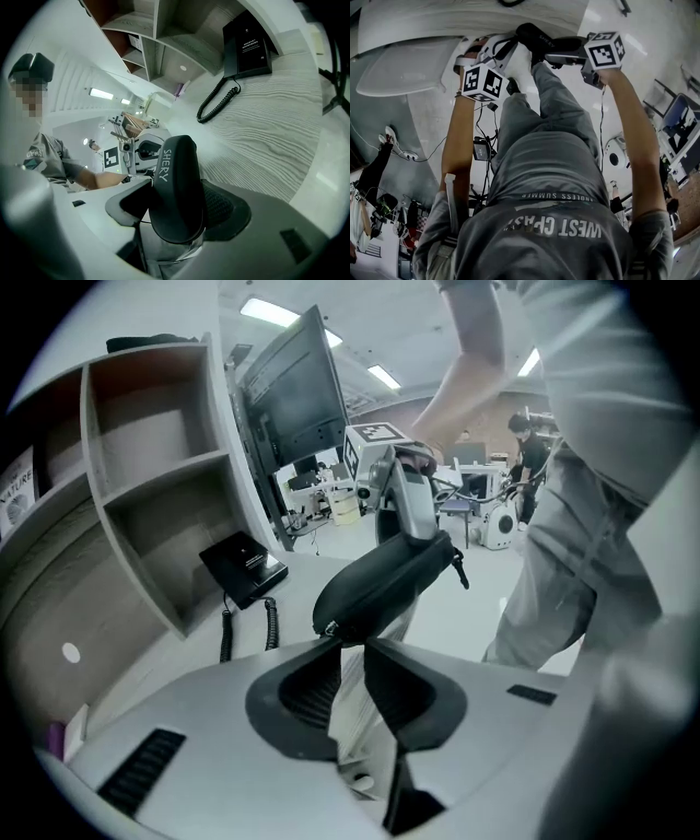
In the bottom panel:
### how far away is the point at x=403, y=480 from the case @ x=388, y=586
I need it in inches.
approx. 4.0 inches

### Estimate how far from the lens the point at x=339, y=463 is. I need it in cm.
approx. 232.9 centimeters

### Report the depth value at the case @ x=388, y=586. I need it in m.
approx. 0.111 meters

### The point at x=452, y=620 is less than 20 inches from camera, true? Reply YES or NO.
NO

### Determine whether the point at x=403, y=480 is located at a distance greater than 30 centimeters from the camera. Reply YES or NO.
NO

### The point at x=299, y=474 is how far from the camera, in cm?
approx. 293.9 centimeters

